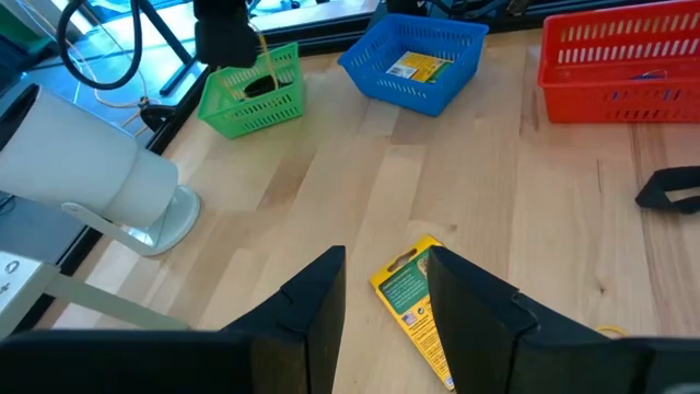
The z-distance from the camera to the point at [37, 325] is 42.9 cm.
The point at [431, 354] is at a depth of 26.2 cm.
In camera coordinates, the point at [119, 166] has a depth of 36.1 cm.
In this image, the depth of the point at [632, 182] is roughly 29.9 cm.
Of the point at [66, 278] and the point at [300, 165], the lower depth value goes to the point at [66, 278].
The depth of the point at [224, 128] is 50.6 cm.
